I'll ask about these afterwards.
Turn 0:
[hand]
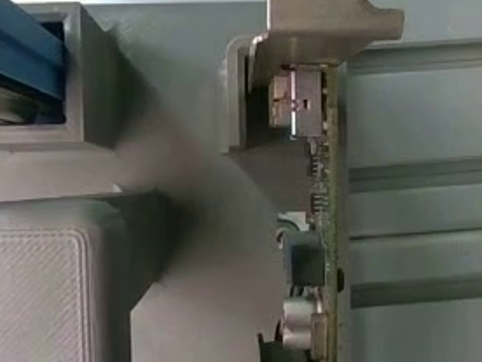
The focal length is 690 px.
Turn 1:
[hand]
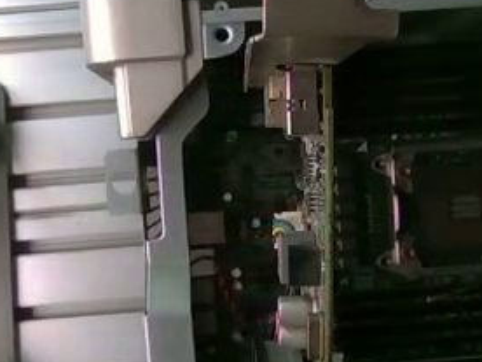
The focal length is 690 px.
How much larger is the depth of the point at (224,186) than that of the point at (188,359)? 0.149 m
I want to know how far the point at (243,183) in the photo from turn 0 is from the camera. 0.230 m
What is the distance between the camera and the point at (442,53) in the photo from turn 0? 0.233 m
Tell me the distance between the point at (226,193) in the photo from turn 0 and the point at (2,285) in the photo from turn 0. 0.145 m
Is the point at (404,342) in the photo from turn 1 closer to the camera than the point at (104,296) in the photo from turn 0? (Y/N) N
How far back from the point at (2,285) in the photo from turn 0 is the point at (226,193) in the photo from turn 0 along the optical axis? 0.142 m
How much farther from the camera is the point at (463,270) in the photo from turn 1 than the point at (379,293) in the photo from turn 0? 0.156 m
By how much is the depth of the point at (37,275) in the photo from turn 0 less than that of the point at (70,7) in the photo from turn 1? 0.320 m
